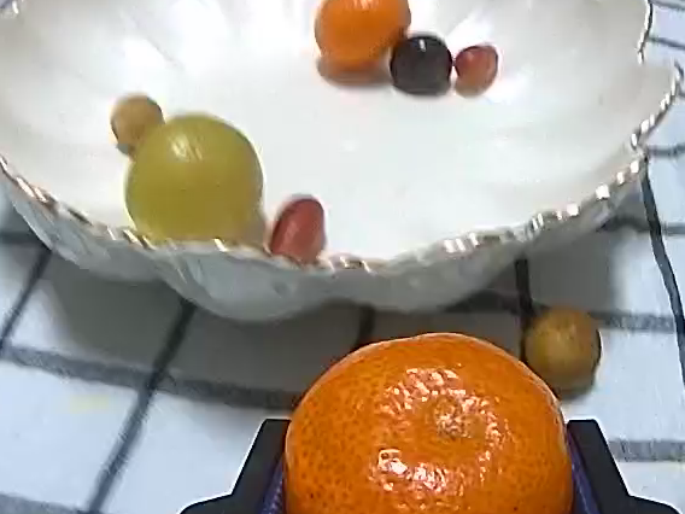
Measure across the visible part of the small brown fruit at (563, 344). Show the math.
Actual size ≈ 2.8 cm
Endpoints: (533, 314), (595, 377)
Size in pixels = √((595 − 533)² + (377 − 314)²) = 88 px
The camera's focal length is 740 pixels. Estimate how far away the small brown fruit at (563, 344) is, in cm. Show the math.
Distance from the camera = focal length × actual size ÷ size in pixels = 740 × 2.8 ÷ 88 = 23.5 cm
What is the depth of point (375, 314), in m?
0.26
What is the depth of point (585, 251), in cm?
28.7
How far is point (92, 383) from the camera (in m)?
0.22
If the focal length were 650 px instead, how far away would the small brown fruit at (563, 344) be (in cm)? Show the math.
Distance from the camera = focal length × actual size ÷ size in pixels = 650 × 2.8 ÷ 88 = 20.7 cm
